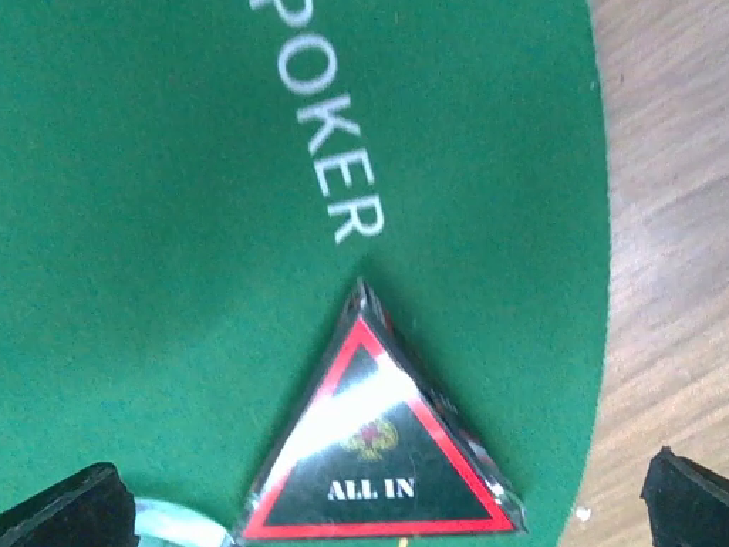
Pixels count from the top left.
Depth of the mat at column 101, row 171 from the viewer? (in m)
~0.108 m.
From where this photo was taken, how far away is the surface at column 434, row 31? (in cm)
~9.7 cm.
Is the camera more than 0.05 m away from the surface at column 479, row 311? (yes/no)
Yes.
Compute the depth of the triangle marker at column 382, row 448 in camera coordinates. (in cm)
~11.3 cm.
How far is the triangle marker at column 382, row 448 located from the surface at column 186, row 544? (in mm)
~55 mm.
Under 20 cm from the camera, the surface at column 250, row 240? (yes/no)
Yes.
